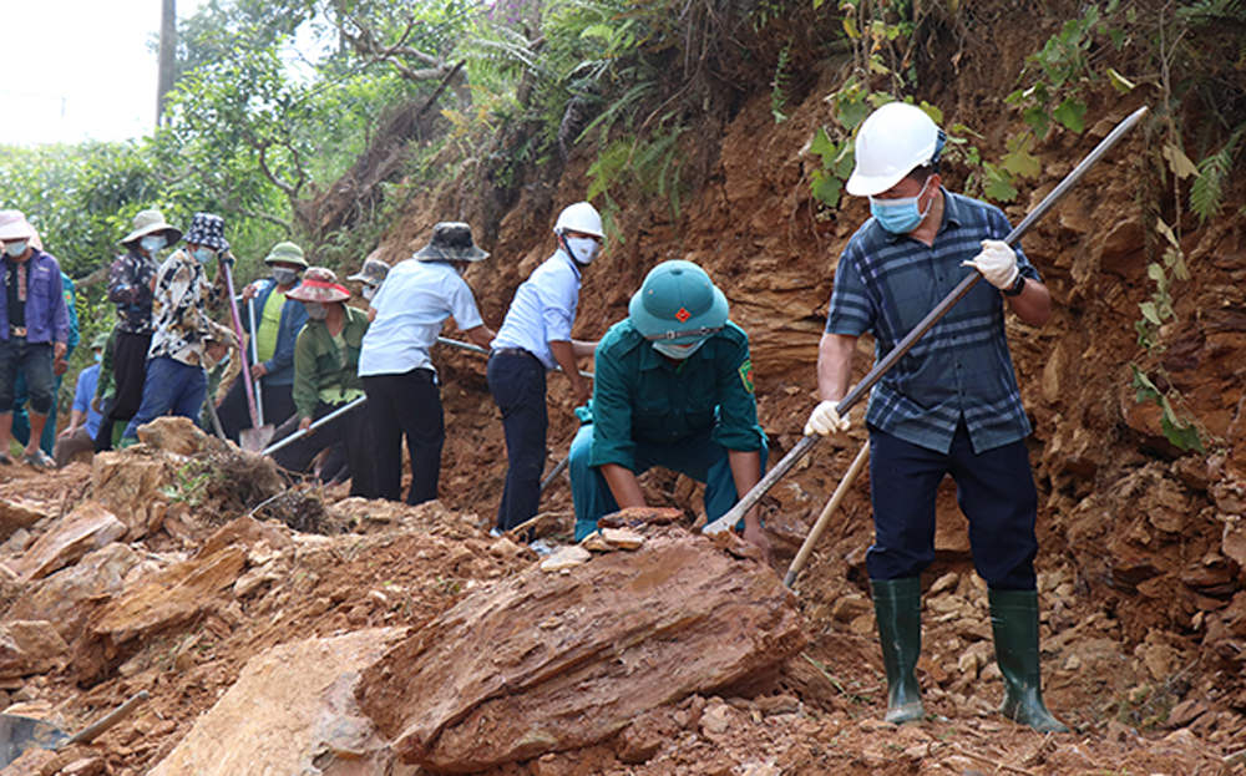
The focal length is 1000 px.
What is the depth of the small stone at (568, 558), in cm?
343.8
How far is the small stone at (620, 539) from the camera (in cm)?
344.5
